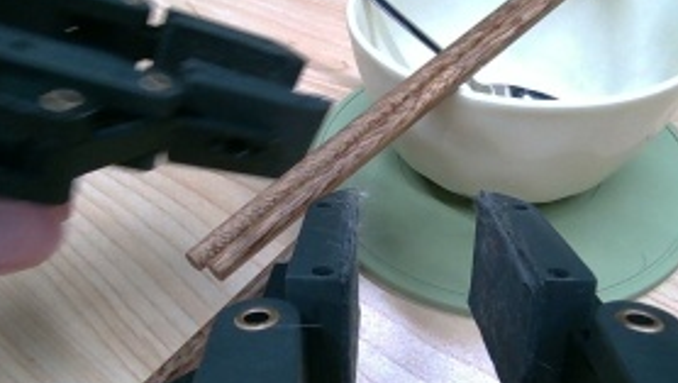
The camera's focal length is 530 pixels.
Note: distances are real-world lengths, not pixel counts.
How far off is point <635, 171> from point <388, 110>? A rough figure will do.
13 centimetres
Can you tell me which is farther away, point <635, 171> or point <101, 81>?
Point <635, 171> is further.
Please give distance of point <203, 211> from point <330, 298>. A rough figure will do.
It comes to 16 centimetres.
What's the straight distance from point <618, 242> over to point <310, 354>? A rough figure will do.
Approximately 15 centimetres.
